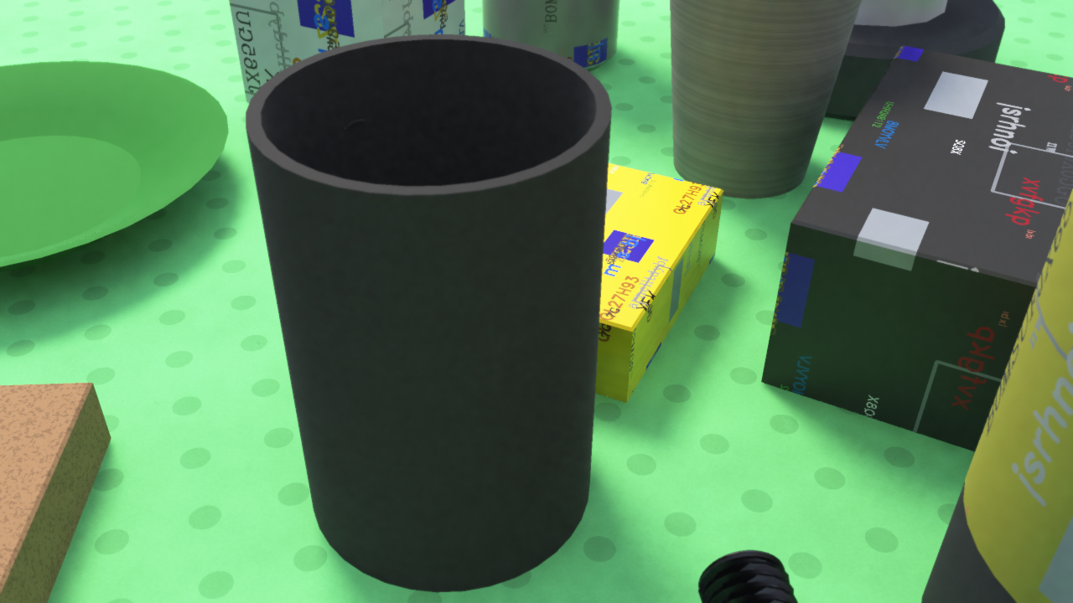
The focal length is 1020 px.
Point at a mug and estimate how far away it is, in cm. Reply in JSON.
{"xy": [438, 296], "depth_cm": 19.1}
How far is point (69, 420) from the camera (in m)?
0.257
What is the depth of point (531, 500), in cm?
23.3
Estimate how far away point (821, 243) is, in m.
0.270
